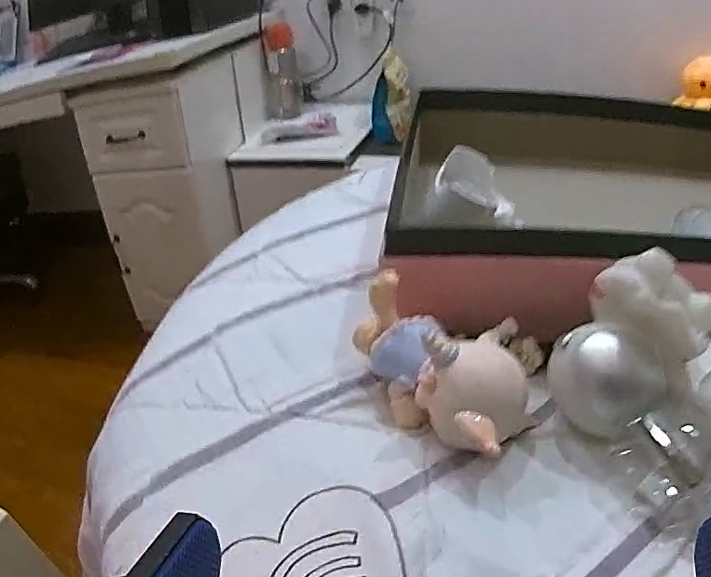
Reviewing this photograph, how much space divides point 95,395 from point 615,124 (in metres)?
1.320

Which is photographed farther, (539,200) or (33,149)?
(33,149)

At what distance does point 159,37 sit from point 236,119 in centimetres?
29.1

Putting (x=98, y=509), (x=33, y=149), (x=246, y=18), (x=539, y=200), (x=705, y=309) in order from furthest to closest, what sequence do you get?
1. (x=33, y=149)
2. (x=246, y=18)
3. (x=539, y=200)
4. (x=98, y=509)
5. (x=705, y=309)

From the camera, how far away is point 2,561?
1.613ft

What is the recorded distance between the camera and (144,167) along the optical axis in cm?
121.6

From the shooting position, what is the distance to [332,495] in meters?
0.192

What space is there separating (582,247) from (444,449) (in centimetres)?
10.2

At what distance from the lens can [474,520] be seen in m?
0.177

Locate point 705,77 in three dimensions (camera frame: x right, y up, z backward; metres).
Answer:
(0.780, 0.518, -1.085)

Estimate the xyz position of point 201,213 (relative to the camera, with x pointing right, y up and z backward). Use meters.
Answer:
(-0.350, 0.173, -1.265)

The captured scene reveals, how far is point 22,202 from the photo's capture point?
66.00 inches

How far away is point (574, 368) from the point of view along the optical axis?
19.6cm

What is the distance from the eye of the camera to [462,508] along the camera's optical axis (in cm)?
18.2

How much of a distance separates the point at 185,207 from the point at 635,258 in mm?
1177

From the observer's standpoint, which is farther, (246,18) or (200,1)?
(246,18)

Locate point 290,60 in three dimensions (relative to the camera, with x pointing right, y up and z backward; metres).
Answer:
(-0.188, 0.605, -1.436)

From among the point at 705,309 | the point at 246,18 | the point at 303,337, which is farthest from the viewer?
the point at 246,18

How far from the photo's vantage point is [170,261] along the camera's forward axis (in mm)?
1357

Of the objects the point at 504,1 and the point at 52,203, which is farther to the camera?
the point at 52,203

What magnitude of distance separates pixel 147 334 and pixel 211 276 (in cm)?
128.6

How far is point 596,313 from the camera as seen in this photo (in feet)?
0.686

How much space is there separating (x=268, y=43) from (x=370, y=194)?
1.178 meters
